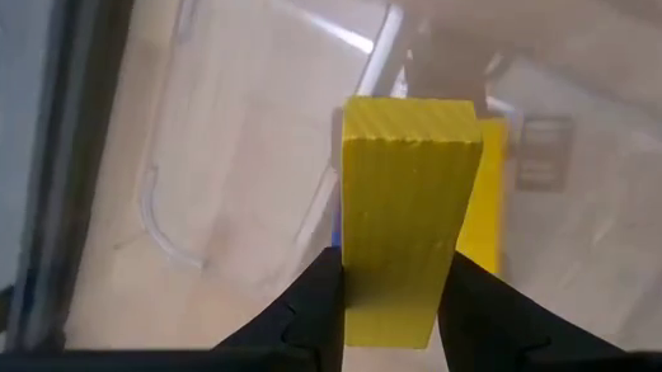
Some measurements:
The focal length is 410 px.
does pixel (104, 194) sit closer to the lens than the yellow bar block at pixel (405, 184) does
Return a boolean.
false
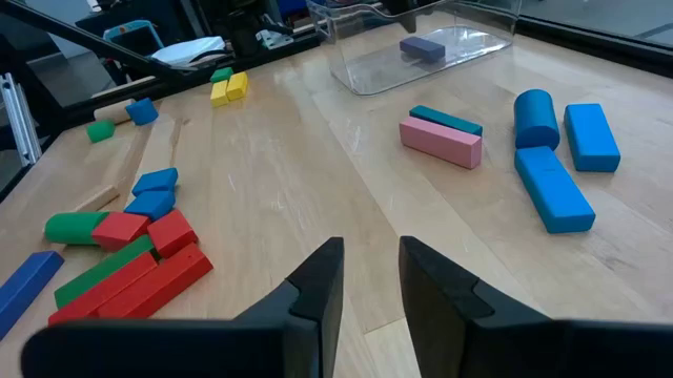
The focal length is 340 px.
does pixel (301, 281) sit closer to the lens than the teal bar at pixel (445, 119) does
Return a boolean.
true
